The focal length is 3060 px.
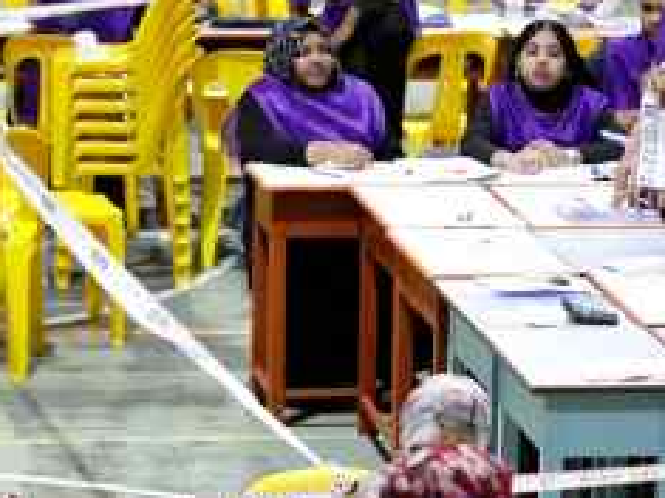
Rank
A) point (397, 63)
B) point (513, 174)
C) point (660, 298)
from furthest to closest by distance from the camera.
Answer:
point (397, 63) > point (513, 174) > point (660, 298)

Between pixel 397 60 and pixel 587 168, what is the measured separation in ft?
5.63

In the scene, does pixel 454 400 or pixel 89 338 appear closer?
pixel 454 400

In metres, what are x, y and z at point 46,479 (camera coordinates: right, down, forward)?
(-0.72, 0.58, 7.74)

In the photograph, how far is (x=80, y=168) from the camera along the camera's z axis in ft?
31.8

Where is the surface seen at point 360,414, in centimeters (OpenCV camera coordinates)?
(8, 44, 824)

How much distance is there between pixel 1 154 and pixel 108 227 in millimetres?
502

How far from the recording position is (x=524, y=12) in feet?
35.3

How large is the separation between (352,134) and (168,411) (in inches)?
38.1

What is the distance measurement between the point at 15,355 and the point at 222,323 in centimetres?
85

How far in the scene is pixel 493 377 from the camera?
265 inches

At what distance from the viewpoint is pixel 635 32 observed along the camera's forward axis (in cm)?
989

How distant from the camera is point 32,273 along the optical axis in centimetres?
870

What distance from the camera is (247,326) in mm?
9266

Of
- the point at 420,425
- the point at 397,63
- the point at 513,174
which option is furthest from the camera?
the point at 397,63

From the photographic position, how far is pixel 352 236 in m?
8.28

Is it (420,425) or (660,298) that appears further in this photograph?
(660,298)

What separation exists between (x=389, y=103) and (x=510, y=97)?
1419 mm

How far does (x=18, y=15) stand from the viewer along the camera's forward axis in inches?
391

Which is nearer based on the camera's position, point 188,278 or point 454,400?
point 454,400

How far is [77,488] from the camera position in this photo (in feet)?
25.2

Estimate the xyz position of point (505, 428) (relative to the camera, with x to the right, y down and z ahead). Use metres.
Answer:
(0.38, 0.40, 6.79)

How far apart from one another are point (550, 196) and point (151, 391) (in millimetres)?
1322
